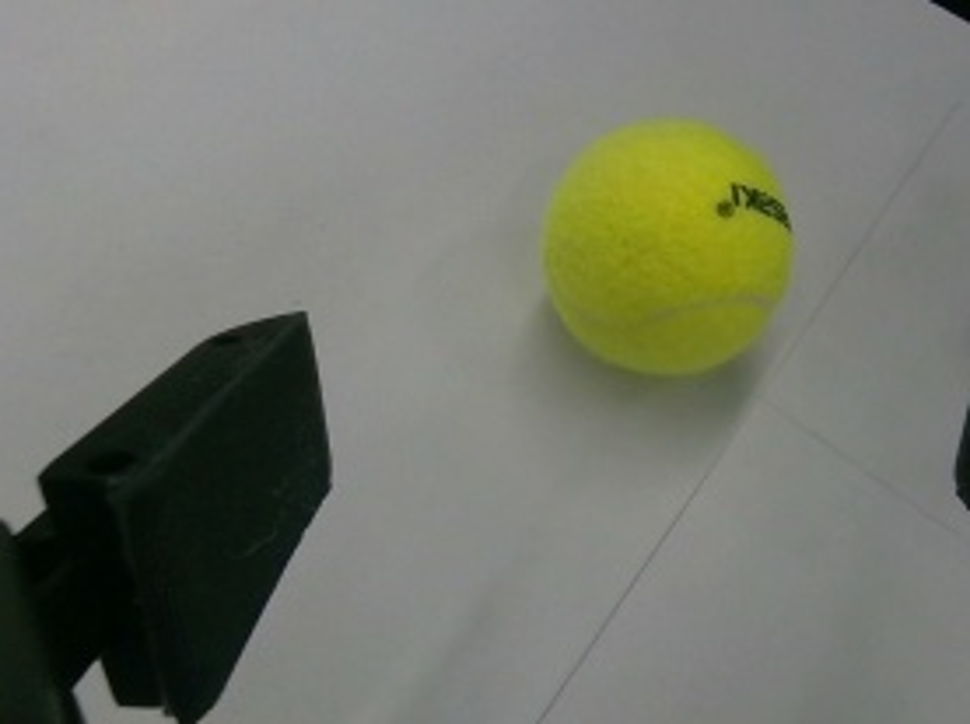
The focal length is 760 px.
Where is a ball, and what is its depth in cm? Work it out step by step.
Pixel: (667, 246)
Edges: (668, 120), (668, 375)
Apparent span = 375 - 120 = 255 px
Actual span ≈ 6.3 cm
Distance = focal length × actual span / apparent span = 760 × 6.3 / 255 = 18.8 cm
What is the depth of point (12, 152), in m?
0.220
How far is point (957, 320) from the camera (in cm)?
26.2
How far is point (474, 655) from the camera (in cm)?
17.9
